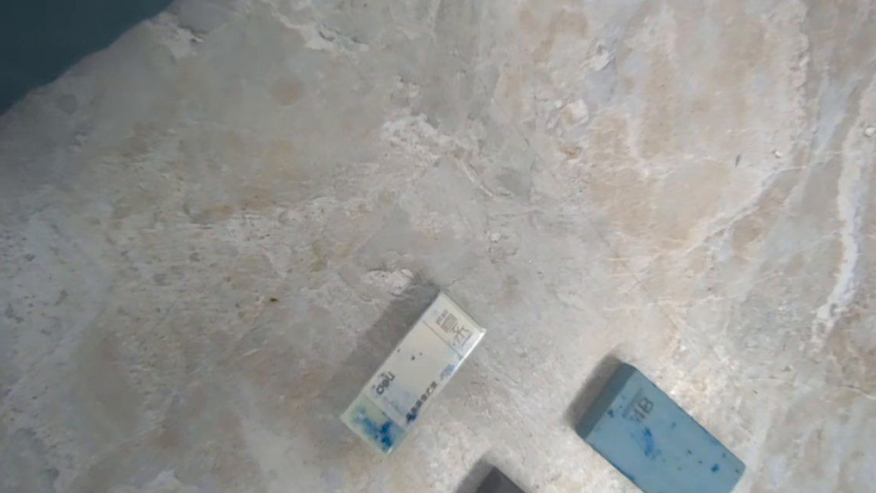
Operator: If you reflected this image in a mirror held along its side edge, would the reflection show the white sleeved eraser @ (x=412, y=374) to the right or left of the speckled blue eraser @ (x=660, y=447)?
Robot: right
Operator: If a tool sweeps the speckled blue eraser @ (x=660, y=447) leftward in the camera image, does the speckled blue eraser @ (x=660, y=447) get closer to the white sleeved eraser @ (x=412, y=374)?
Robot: yes
